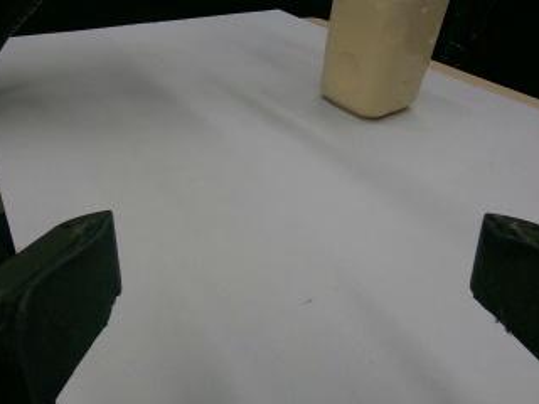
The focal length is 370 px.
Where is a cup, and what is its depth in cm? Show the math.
Position in the image: (379, 56)
Endpoints: (325, 47), (428, 62)
Apparent size = √((428 - 325)² + (62 - 47)²) = 104 px
Real size ≈ 9.7 cm
Depth = focal length · real size / apparent size = 370 · 9.7 / 104 = 34.5 cm
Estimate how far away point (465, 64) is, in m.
1.827
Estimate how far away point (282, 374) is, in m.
0.162
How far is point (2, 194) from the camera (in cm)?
24.9
